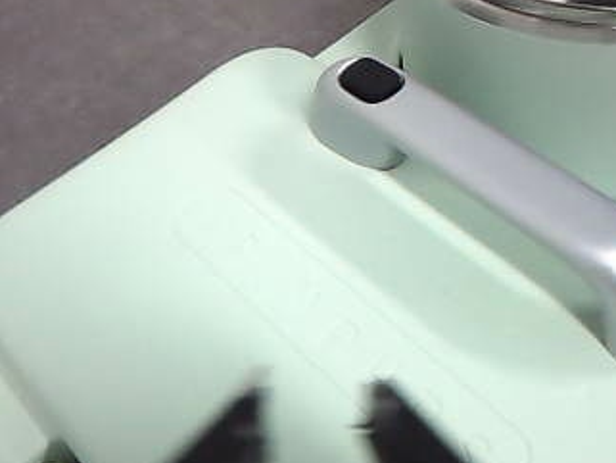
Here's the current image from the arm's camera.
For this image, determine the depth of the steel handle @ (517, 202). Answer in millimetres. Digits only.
250

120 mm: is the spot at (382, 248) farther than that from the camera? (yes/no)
Yes

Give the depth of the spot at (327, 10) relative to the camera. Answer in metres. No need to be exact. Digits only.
0.51

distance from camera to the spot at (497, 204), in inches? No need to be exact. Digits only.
10

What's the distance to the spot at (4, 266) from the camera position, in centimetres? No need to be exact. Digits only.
31

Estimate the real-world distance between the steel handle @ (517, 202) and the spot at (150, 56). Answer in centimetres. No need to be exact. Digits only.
31

